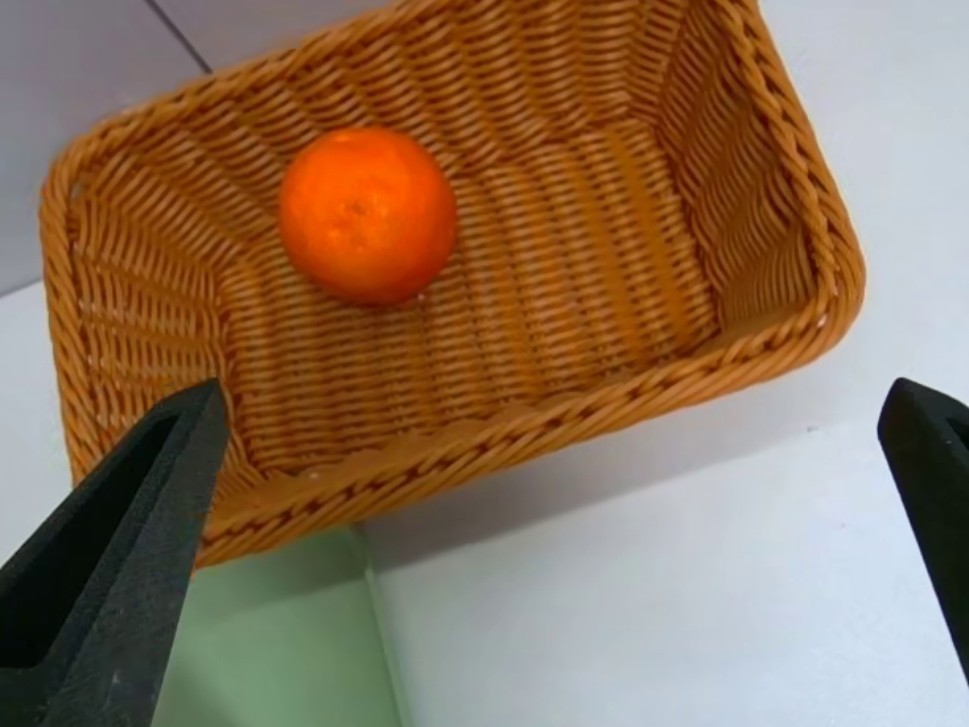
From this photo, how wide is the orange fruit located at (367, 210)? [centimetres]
Roughly 7.0 cm.
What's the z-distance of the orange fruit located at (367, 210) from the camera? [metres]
That's 0.328 m.
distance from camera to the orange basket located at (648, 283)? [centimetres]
Roughly 37.0 cm.
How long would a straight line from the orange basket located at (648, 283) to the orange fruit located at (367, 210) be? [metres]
Around 0.125 m, point to point.
